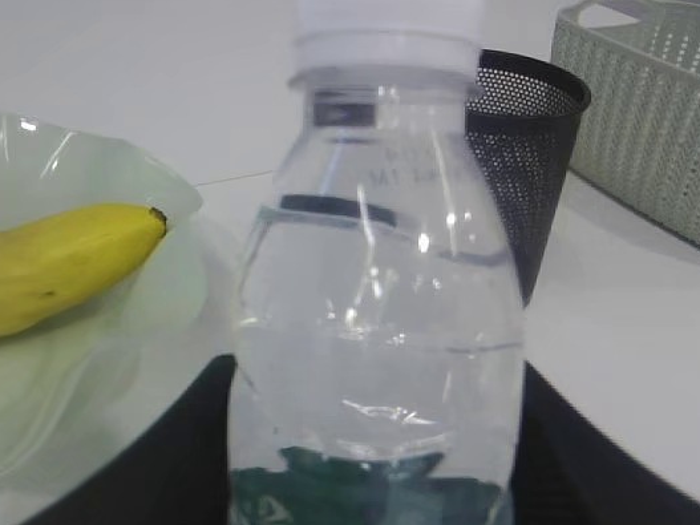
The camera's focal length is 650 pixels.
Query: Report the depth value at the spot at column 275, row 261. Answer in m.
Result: 0.101 m.
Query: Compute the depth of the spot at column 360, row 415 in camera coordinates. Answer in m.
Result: 0.093 m.
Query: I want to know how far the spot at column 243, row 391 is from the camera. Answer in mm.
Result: 98 mm.
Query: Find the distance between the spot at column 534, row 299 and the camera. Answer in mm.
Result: 308 mm.
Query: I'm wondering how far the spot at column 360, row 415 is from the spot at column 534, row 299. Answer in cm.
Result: 23.1 cm.
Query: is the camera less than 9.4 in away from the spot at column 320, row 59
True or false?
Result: True.
